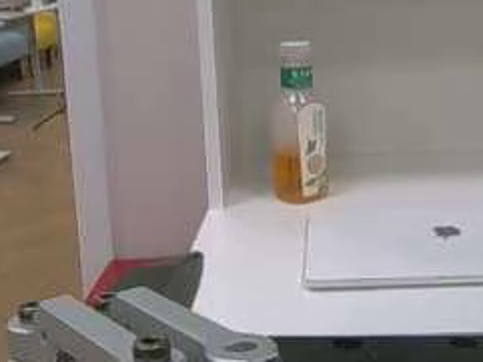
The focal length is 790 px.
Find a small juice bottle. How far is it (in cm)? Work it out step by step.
Location: (297, 127)
Endpoints: (298, 43), (298, 203)
Apparent size = 203 − 43 = 160 px
Physical size ≈ 20.2 cm
Distance from the camera = focal length × physical size ÷ apparent size = 790 × 20.2 ÷ 160 = 99.7 cm
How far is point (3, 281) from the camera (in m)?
2.62
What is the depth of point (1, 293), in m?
2.52
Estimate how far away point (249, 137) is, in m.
1.22
